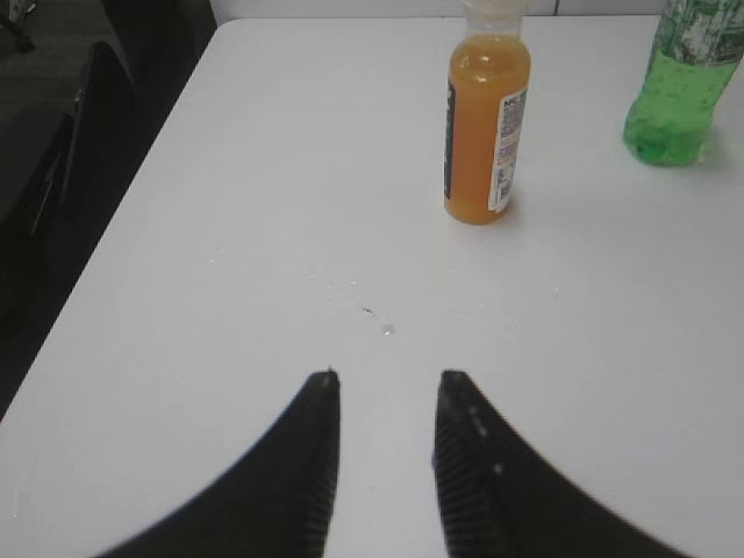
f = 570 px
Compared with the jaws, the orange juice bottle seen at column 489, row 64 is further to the right in the image.
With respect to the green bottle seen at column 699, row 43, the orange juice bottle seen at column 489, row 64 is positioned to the left in the frame.
